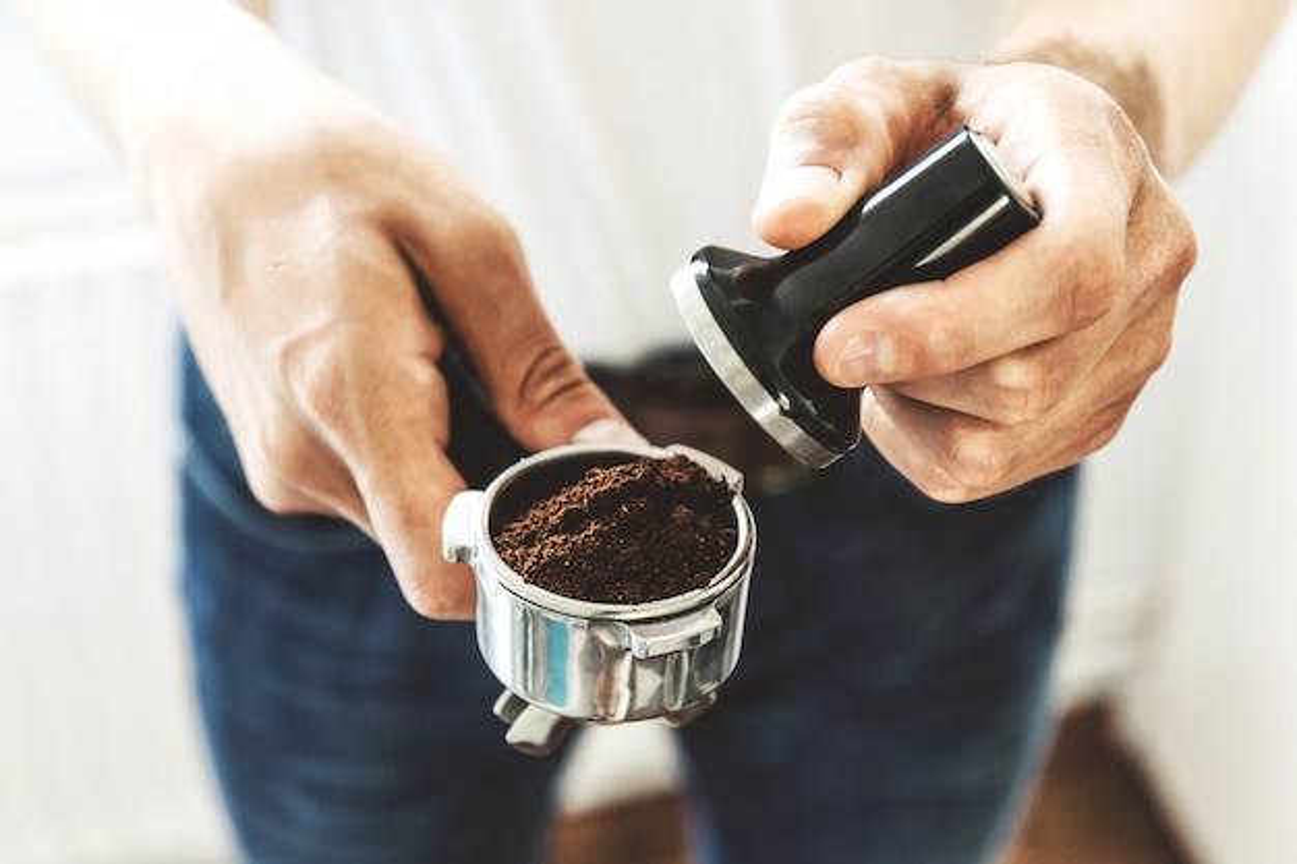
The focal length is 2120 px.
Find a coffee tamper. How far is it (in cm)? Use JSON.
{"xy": [833, 278], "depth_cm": 50.5}
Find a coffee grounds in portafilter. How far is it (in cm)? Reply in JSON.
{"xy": [626, 533], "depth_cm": 51.4}
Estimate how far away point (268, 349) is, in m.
0.56
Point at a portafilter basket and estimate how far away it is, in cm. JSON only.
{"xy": [589, 635], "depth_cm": 48.9}
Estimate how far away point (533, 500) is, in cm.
53.7
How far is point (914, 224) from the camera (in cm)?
49.1
